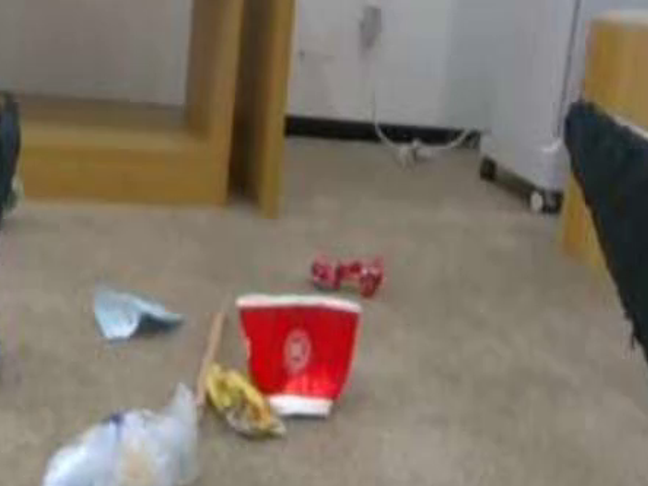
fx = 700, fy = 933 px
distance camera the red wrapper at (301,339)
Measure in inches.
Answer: 34.6
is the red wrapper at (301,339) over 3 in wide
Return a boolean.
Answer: True
